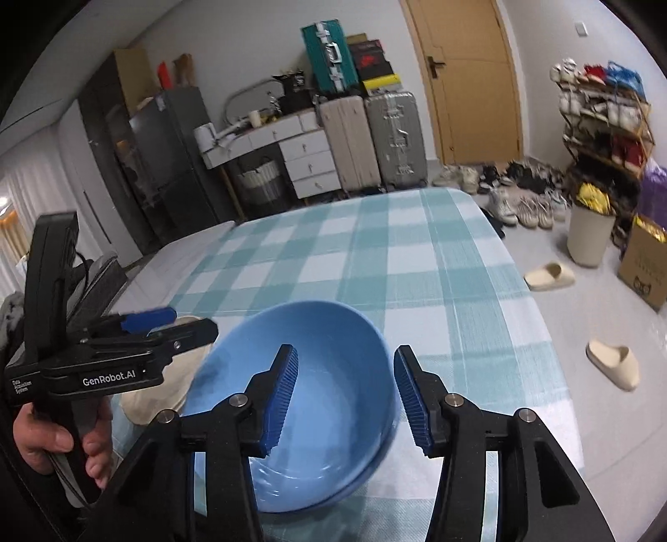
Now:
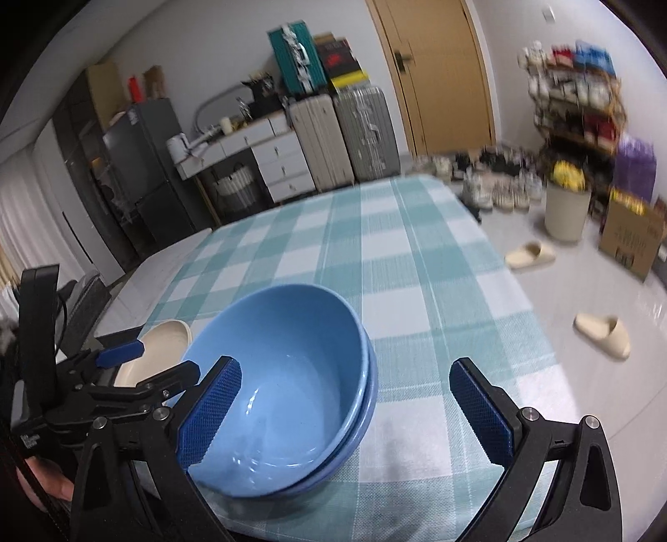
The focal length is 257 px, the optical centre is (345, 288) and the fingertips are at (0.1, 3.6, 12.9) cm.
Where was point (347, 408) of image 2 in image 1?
[367, 427]
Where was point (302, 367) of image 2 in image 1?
[324, 382]
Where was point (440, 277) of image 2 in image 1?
[464, 299]
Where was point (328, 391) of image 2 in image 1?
[347, 410]
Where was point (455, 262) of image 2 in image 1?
[480, 285]
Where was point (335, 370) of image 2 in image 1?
[355, 388]
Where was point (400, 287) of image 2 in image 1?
[424, 305]
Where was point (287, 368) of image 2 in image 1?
[309, 381]
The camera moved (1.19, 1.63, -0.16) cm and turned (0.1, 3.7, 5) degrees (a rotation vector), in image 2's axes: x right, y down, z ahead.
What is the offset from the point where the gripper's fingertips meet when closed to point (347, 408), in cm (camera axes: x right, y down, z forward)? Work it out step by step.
Same point in image 1: (367, 427)
Lens distortion: too large to triangulate
Depth: about 18.8 cm
Right of the camera: about 0.1 cm
Down from the camera: about 9.5 cm
From the fingertips = (right, down, depth) - fingertips = (0.1, 9.5, 18.8) - (0.1, 3.6, 12.9) = (0.0, 5.9, 5.9) cm
Between the fingers? no
